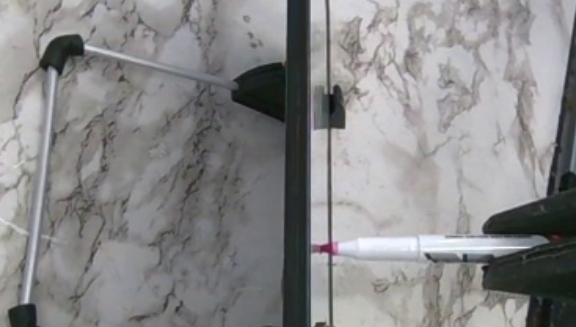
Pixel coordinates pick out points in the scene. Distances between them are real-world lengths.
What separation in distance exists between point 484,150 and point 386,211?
129mm

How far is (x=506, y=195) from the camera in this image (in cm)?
51.2

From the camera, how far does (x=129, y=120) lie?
14.30 inches

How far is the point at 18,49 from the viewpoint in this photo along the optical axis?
34.6 centimetres

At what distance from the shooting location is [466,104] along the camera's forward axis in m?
0.533

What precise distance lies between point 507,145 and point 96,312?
36.1cm

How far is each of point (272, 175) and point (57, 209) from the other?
0.415ft

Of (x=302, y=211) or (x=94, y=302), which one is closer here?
(x=302, y=211)

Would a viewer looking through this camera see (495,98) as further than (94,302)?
Yes

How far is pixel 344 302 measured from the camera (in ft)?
1.258

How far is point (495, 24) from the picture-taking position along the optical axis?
60.8cm

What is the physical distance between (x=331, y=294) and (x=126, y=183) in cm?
12.7

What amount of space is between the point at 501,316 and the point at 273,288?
18.0cm

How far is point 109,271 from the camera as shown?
32.0 cm

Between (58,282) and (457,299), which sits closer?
(58,282)

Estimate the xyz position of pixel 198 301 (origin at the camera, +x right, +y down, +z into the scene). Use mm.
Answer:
(-44, 69, 338)

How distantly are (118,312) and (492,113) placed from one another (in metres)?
0.353

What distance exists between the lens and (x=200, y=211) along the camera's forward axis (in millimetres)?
361

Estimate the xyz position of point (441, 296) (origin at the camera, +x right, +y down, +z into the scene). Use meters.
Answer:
(0.100, 0.086, 0.428)

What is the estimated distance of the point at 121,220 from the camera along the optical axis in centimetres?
33.5

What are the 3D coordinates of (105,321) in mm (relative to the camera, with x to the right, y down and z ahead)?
(-83, 72, 309)

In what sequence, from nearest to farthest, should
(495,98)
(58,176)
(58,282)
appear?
1. (58,282)
2. (58,176)
3. (495,98)

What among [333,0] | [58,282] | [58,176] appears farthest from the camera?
[333,0]
